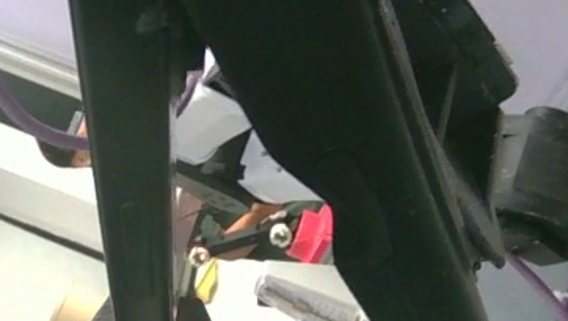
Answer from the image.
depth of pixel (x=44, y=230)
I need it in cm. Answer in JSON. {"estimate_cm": 347.9}
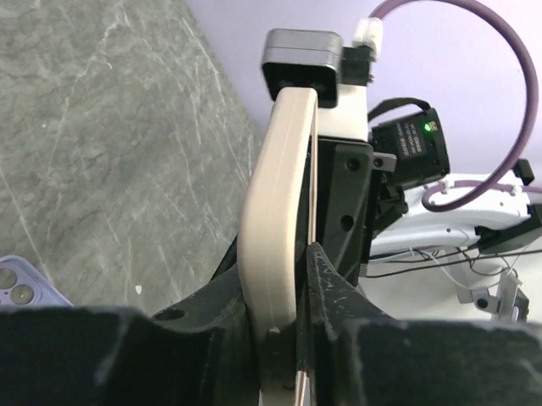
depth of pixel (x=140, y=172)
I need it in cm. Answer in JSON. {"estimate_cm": 44.2}
